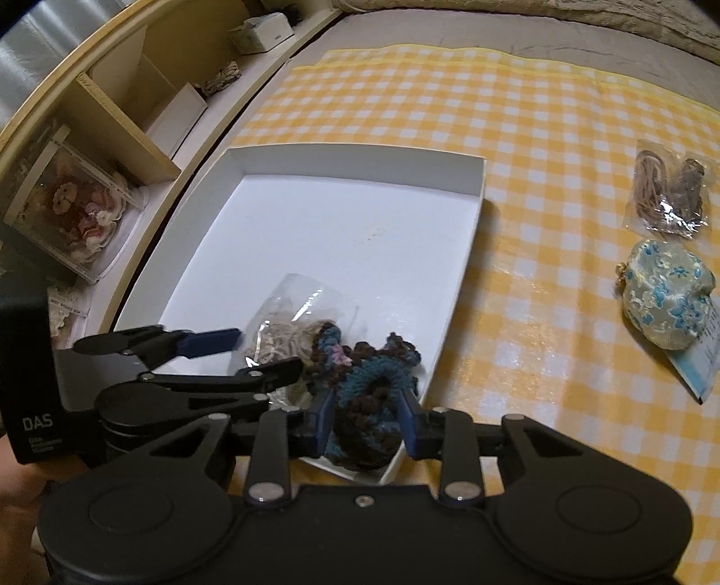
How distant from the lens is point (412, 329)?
0.860 ft

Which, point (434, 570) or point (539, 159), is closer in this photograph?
point (434, 570)

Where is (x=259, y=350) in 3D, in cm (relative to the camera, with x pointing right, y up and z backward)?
(-8.2, -2.9, -24.2)

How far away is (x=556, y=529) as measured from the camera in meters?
0.041

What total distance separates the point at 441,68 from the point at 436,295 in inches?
15.39

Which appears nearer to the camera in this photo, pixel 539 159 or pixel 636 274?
pixel 636 274

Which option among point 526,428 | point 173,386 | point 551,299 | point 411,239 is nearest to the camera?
point 526,428

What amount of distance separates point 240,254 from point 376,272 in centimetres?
15.8

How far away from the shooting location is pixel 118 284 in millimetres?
380

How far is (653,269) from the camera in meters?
0.177

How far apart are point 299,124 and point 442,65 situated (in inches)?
9.57

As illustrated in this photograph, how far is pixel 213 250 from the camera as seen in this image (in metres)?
0.358

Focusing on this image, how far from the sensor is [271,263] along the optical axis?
1.068 ft

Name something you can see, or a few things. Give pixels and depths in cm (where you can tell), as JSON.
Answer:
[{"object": "doll box", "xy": [76, 211]}, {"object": "blue-flowered pouch", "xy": [665, 301]}, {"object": "wooden shelf", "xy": [112, 112]}, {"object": "white shallow box", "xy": [360, 155], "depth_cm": 31.0}]

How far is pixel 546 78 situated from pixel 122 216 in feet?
2.231

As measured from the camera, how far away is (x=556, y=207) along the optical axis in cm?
27.3

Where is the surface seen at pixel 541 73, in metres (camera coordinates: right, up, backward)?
(0.255, 0.354, -0.351)
